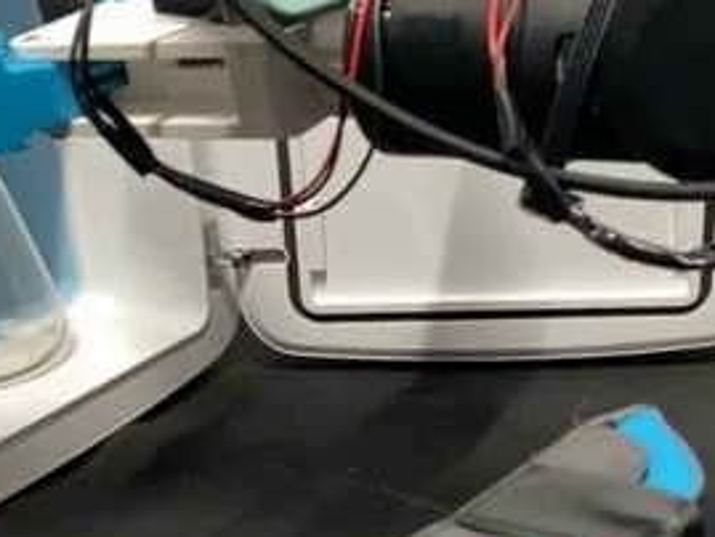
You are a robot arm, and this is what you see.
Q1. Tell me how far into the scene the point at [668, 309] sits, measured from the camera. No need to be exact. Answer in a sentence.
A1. In this image, the depth of the point at [668, 309] is roughly 53 cm.

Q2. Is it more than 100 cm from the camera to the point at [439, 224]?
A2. Nope.

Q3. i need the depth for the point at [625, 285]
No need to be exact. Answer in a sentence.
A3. From where the picture was taken, the point at [625, 285] is about 54 cm away.

